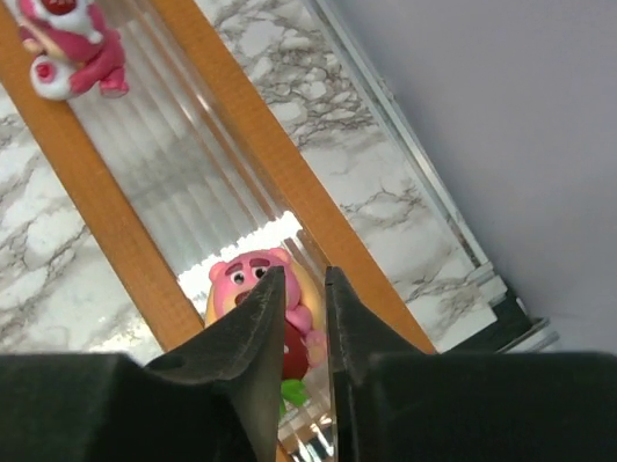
<question>Along the viewing direction, how far away is the point at <210, 346>?
A: 82.3 cm
B: 8.5 cm
C: 38.6 cm
D: 18.1 cm</question>
<answer>B</answer>
<question>Along the viewing direction, how far away is the point at <99, 196>?
A: 22.4 cm
B: 33.1 cm</question>
<answer>A</answer>
<question>Along the viewing direction, how far away is the point at <184, 459>?
A: 5.2 cm
B: 9.9 cm
C: 2.8 cm</question>
<answer>A</answer>
<question>Along the viewing direction, how far away is the point at <120, 199>?
A: 5.7 cm
B: 9.0 cm
C: 14.2 cm
D: 22.4 cm</question>
<answer>D</answer>
<question>Along the viewing direction, how far away is the point at <86, 192>?
A: 9.9 cm
B: 33.6 cm
C: 22.4 cm
D: 14.9 cm</question>
<answer>C</answer>
